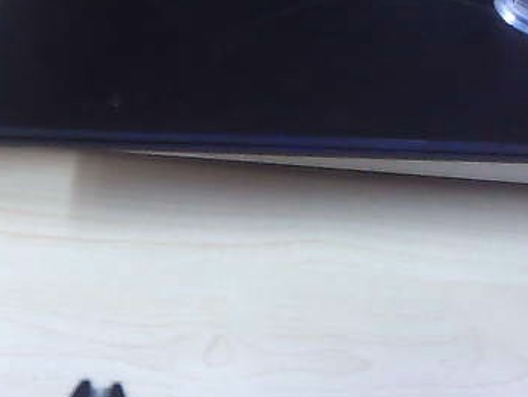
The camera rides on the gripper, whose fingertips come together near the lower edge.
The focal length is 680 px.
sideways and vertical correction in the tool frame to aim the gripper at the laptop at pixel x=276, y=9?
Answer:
Right by 5.5 centimeters, then down by 2.5 centimeters.
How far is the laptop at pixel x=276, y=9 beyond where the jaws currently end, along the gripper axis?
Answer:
Around 22.2 centimeters.
